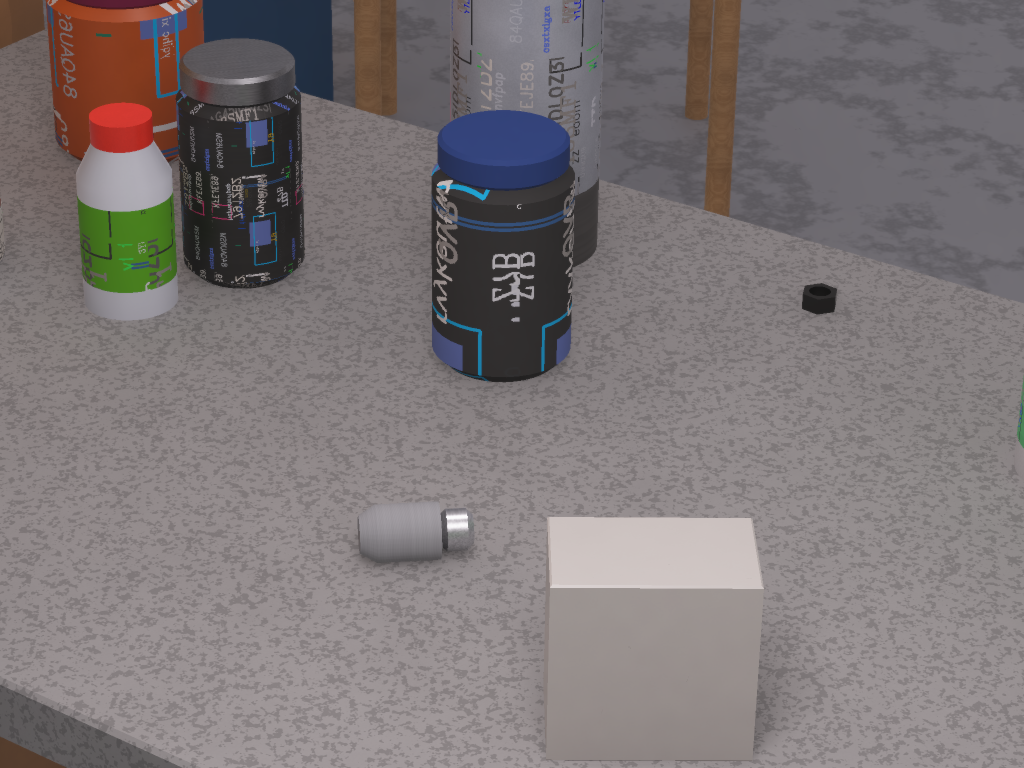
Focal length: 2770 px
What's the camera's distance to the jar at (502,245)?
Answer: 1.3 metres
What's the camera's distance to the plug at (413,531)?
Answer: 1.1 metres
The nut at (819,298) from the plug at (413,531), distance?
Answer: 0.3 metres
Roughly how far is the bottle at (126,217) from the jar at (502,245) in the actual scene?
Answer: 0.2 metres
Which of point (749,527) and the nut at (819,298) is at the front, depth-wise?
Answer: point (749,527)
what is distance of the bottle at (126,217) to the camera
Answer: 1.3 metres
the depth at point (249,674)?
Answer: 1.1 metres
